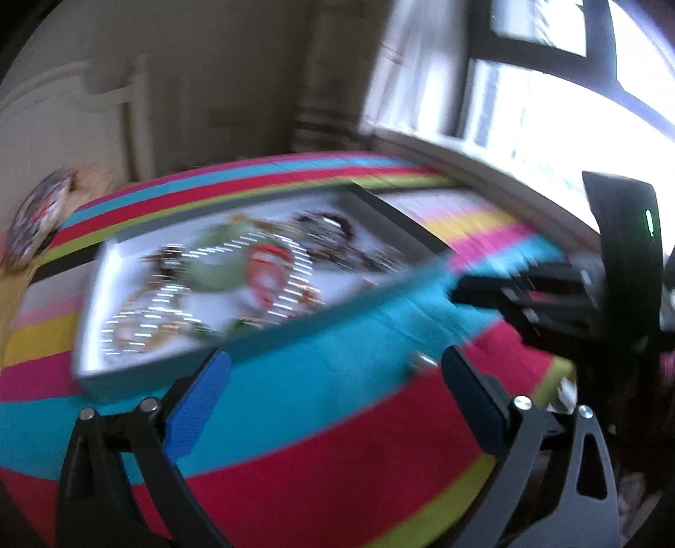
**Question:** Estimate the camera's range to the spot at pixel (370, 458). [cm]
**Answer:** Around 11 centimeters.

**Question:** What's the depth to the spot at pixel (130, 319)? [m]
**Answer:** Around 0.15 meters.

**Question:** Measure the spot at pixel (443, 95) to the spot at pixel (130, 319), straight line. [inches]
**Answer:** Around 44 inches.

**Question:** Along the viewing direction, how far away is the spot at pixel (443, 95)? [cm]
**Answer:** Around 76 centimeters.

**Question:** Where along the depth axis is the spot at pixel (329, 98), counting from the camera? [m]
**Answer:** Around 0.77 meters.

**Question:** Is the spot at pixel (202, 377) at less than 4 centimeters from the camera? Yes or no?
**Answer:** No.

